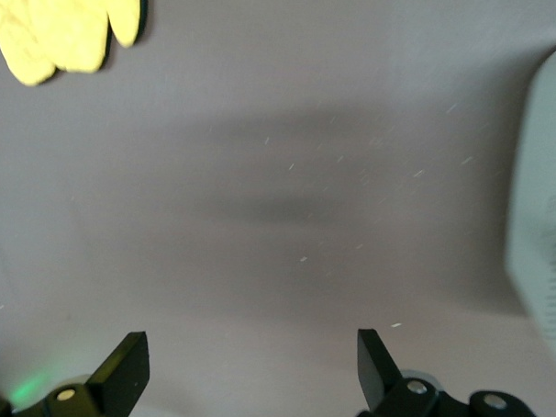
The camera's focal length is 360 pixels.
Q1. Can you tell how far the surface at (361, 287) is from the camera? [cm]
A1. That's 44.6 centimeters.

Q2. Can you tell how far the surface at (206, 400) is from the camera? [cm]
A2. That's 61.2 centimeters.

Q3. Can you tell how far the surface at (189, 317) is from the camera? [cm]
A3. That's 56.1 centimeters.

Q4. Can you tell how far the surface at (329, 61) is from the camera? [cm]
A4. That's 37.5 centimeters.

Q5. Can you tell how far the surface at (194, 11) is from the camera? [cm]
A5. That's 40.6 centimeters.

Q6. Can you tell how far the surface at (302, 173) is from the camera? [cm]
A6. That's 42.5 centimeters.

